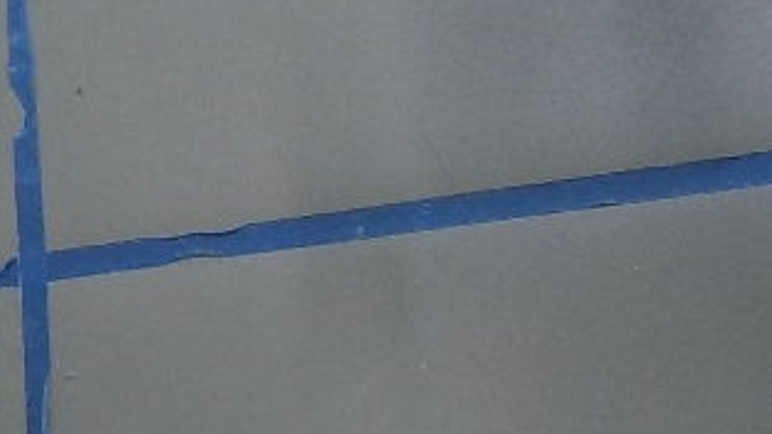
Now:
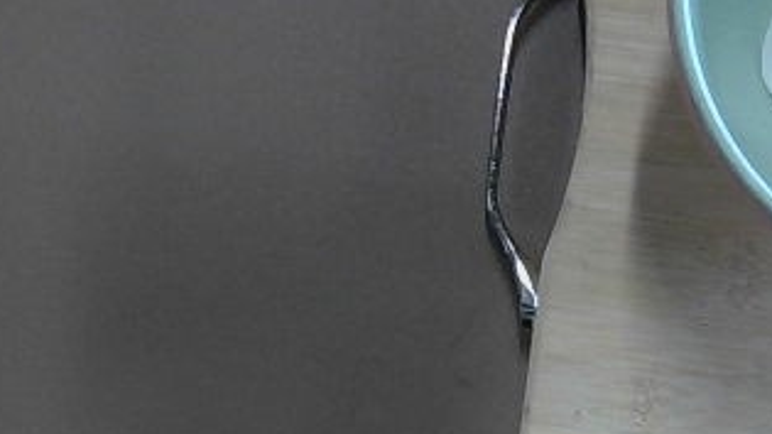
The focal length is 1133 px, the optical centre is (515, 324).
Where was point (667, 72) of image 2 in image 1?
out of view
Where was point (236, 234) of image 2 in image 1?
out of view
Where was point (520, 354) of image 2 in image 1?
out of view
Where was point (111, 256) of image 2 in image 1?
out of view
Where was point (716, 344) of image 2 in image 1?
out of view
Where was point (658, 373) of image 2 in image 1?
out of view
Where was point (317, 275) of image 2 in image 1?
out of view
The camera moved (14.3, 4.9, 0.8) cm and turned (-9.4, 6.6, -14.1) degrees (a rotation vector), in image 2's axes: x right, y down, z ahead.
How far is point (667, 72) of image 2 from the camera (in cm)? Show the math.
In image 1: out of view, so can't triangulate
Estimated depth ≈ 30.6 cm
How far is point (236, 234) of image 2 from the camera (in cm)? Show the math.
In image 1: out of view, so can't triangulate
Estimated depth ≈ 32.8 cm
